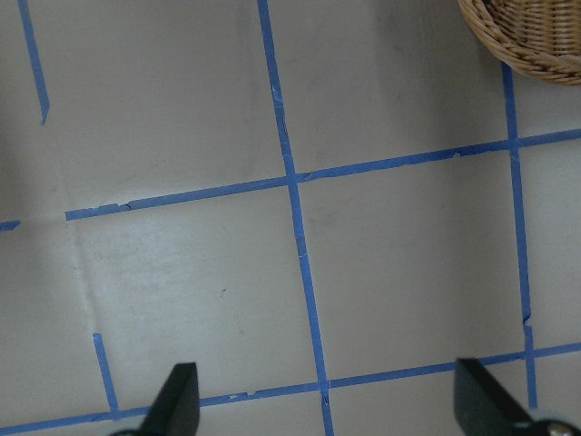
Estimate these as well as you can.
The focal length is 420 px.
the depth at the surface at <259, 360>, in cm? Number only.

47.7

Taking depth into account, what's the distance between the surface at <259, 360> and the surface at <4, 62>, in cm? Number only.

41.7

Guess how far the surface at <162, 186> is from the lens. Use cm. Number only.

44.8

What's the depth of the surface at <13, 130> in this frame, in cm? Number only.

44.0

